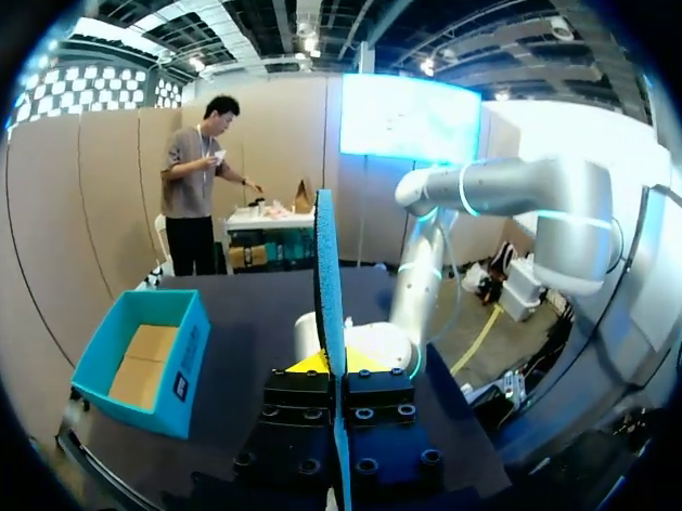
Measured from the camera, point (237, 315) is 0.66 metres away.
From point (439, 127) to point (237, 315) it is 1.69 metres.
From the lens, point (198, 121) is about 1.76 metres away.
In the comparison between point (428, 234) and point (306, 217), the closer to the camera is point (428, 234).
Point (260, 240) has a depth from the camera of 1.71 metres.
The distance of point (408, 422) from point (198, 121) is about 2.70 metres.
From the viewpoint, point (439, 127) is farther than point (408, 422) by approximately 1.31 metres.
